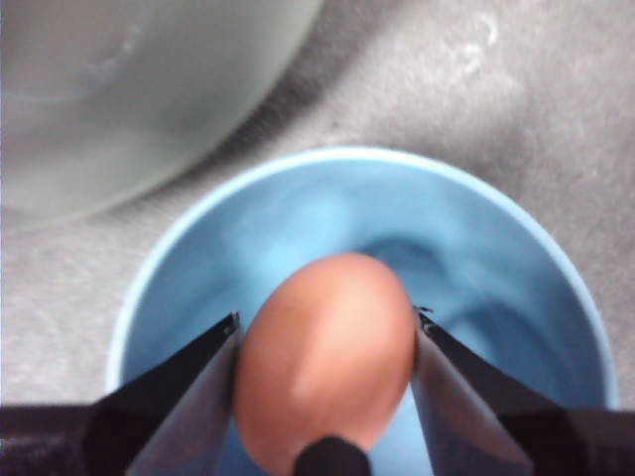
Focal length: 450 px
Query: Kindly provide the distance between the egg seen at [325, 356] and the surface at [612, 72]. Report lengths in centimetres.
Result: Roughly 14.4 cm.
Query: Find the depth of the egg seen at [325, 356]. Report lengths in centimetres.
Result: 9.9 cm or so.
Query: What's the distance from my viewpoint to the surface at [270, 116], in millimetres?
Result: Looks like 171 mm.
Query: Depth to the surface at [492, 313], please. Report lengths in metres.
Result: I'd say 0.135 m.
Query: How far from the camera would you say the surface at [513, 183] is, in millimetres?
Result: 159 mm or so.
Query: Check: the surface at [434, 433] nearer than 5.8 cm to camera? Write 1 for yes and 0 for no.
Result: 0
